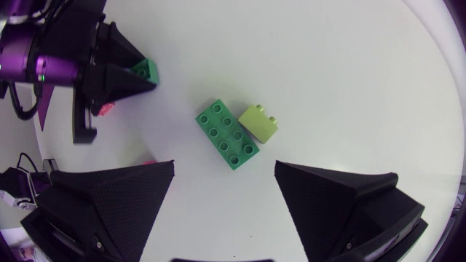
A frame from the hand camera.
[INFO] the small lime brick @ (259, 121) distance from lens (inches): 5.4
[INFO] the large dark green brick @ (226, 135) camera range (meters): 0.153
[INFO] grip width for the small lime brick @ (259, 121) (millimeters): 20
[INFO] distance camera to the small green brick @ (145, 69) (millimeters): 177
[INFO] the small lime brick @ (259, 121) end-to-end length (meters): 0.030
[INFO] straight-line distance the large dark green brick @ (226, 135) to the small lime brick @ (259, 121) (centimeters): 3.4
